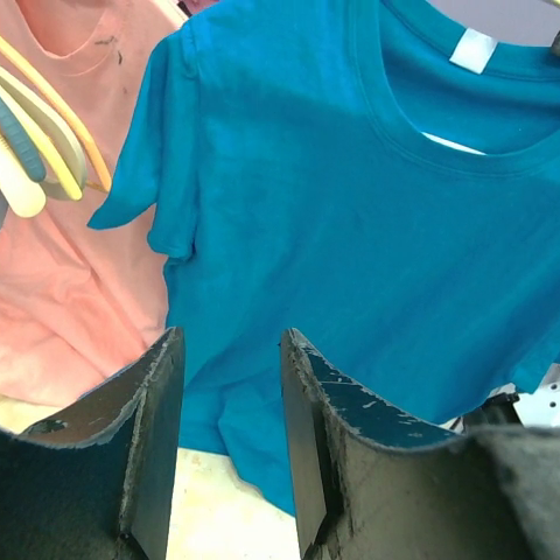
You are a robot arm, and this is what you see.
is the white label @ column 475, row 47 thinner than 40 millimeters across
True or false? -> true
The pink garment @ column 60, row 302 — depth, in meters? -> I'd say 0.64 meters.
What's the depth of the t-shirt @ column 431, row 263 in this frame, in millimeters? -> Somewhere near 401 millimeters.
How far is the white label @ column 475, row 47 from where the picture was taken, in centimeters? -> About 32 centimeters from the camera.
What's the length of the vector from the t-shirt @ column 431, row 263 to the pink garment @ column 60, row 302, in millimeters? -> About 485 millimeters.
